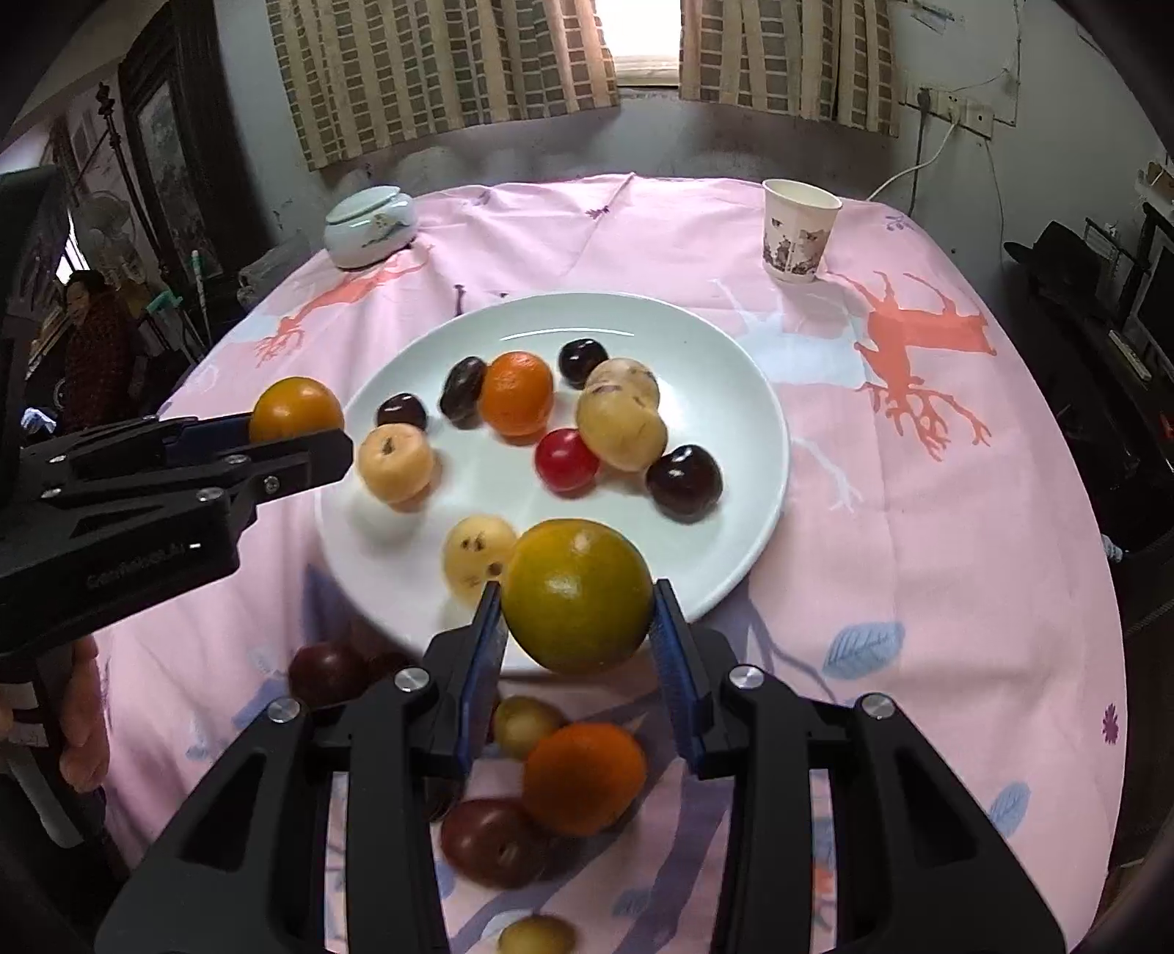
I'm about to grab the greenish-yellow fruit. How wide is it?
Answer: 37 mm
